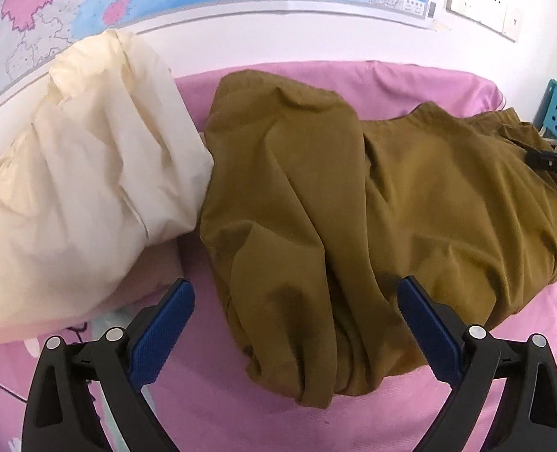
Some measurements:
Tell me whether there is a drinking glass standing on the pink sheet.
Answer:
No, there isn't.
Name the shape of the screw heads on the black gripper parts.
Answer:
Round
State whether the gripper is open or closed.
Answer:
The gripper is open, with its two fingers set well apart.
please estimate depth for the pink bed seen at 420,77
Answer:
302 millimeters
